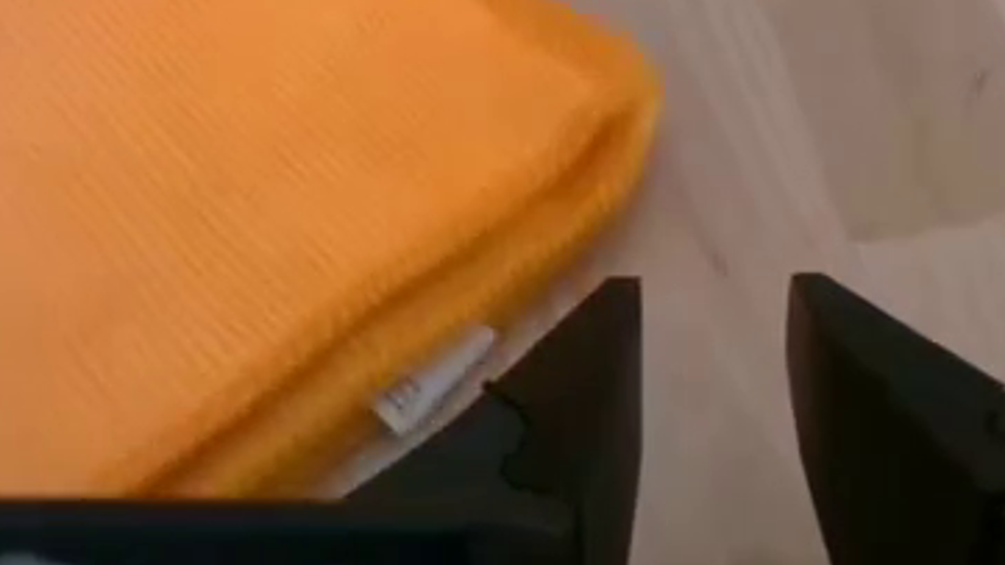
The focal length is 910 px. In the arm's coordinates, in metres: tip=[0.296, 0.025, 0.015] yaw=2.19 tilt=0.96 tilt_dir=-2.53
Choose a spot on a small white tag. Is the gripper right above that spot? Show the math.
Small white tag: at (432, 388)
Where the gripper would land: (688, 401)
Offset right in the picture ≈ -0.038 m
Offset up in the picture ≈ 0.000 m
Picture right, in the arm's axes = (cos(yaw), sin(yaw)) = (cos(2.19), sin(2.19)) = (-0.580, 0.814)
Picture up, in the arm's axes = (-sin(yaw), cos(yaw)) = (-0.814, -0.580)
Move = offset right × picture right + offset up × picture up = -0.038 × (-0.580, 0.814) + 0.000 × (-0.814, -0.580) = (0.022, -0.031) m
New position = tip + move = (0.296, 0.025) + (0.022, -0.031) = (0.318, -0.006) m
Length of the move = √(0.022² + (-0.031)²) = 0.038 m
Lined up (within 0.02 m)? 0.038 ≥ 0.02, so no
